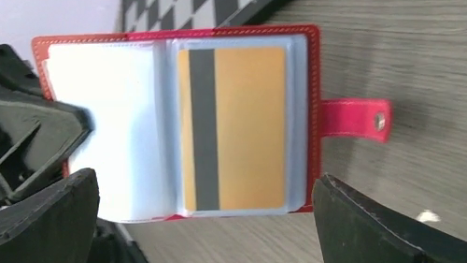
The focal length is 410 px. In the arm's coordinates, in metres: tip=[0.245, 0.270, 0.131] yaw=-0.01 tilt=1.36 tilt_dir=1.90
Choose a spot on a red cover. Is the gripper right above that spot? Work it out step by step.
Red cover: at (341, 117)
Going straight down, the gripper lands at: (398, 202)
Offset right in the picture: about -0.005 m
Offset up in the picture: about 0.043 m
Picture right, in the arm's axes = (cos(yaw), sin(yaw)) = (cos(-0.01), sin(-0.01)) = (1.000, -0.010)
Picture up, in the arm's axes = (-sin(yaw), cos(yaw)) = (0.010, 1.000)
Move = offset right * picture right + offset up * picture up = -0.005 * (1.000, -0.010) + 0.043 * (0.010, 1.000) = (-0.005, 0.043) m
Goal = tip + move = (0.245, 0.270) + (-0.005, 0.043) = (0.240, 0.313) m
Length of the move = sqrt((-0.005)^2 + 0.043^2) = 0.043 m
Lined up (within 0.02 m)? 0.043 >= 0.02, so no
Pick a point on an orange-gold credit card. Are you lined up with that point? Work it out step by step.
Orange-gold credit card: at (232, 78)
Going straight down, the gripper lands at: (398, 202)
Offset right in the picture: about -0.022 m
Offset up in the picture: about 0.058 m
Picture right, in the arm's axes = (cos(yaw), sin(yaw)) = (cos(-0.01), sin(-0.01)) = (1.000, -0.010)
Picture up, in the arm's axes = (-sin(yaw), cos(yaw)) = (0.010, 1.000)
Move = offset right * picture right + offset up * picture up = -0.022 * (1.000, -0.010) + 0.058 * (0.010, 1.000) = (-0.021, 0.058) m
Goal = tip + move = (0.245, 0.270) + (-0.021, 0.058) = (0.224, 0.328) m
Length of the move = sqrt((-0.021)^2 + 0.058^2) = 0.062 m
Lined up (within 0.02 m)? 0.062 >= 0.02, so no
